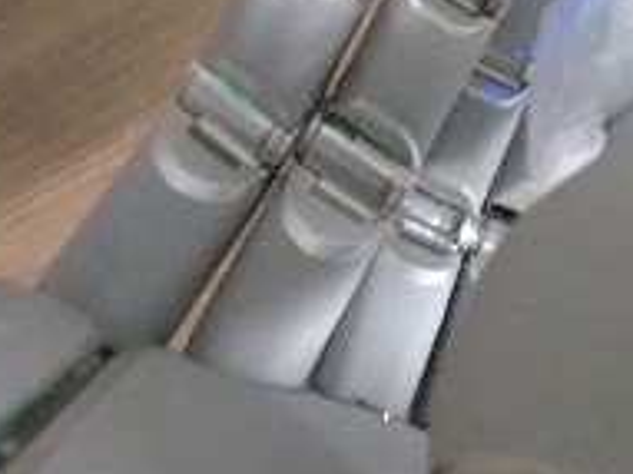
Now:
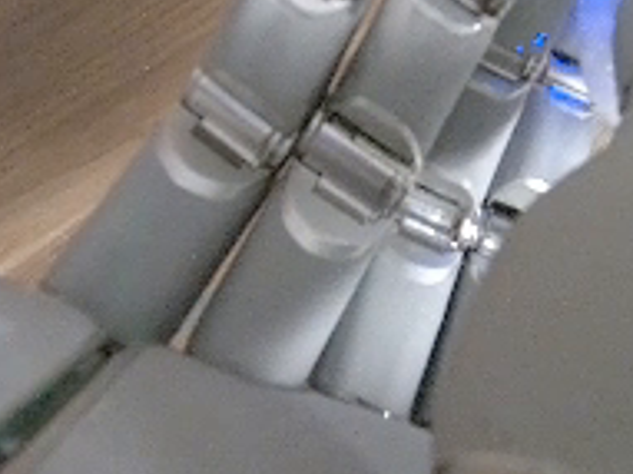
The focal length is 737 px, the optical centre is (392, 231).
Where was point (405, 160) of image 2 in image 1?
moved
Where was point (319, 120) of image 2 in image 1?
moved
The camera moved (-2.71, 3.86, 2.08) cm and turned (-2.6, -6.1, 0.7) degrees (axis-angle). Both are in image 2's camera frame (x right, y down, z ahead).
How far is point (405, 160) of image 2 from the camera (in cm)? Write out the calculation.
Same point in image 1: it moved, so can't triangulate
Depth ≈ 9.8 cm
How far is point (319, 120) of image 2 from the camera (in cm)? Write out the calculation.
Same point in image 1: it moved, so can't triangulate
Depth ≈ 9.6 cm
